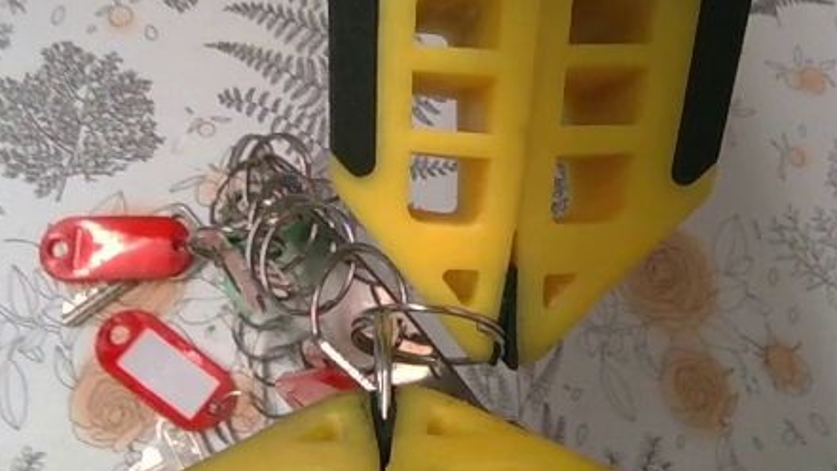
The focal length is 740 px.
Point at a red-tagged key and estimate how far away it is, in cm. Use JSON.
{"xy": [145, 356], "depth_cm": 23.4}
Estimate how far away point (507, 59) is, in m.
0.09
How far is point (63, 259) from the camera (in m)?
0.24
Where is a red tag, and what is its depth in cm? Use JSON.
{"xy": [304, 386], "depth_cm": 23.9}
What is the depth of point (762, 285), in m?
0.29
